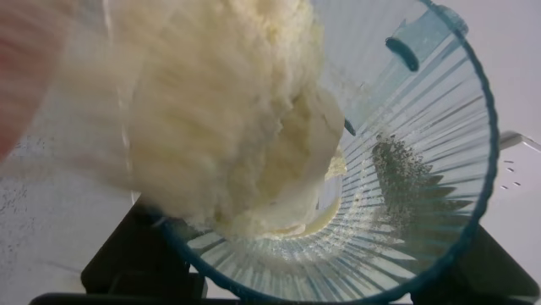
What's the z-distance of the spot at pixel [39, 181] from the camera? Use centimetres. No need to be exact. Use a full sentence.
Relative to the camera, the spot at pixel [39, 181] sits at a depth of 25 centimetres.
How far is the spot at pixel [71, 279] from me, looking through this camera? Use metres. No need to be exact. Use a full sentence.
Measured from the camera, the spot at pixel [71, 279] is 0.49 metres away.
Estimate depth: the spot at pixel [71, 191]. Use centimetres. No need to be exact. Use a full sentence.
The spot at pixel [71, 191] appears at a camera distance of 34 centimetres.
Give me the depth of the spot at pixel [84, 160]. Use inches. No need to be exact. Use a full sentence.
From the viewpoint of this photo, the spot at pixel [84, 160] is 13 inches away.
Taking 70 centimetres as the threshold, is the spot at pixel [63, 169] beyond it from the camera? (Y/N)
N.
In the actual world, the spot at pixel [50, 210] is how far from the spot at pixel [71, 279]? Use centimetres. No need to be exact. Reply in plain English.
Straight-line distance, the spot at pixel [50, 210] to the spot at pixel [71, 279]: 27 centimetres.
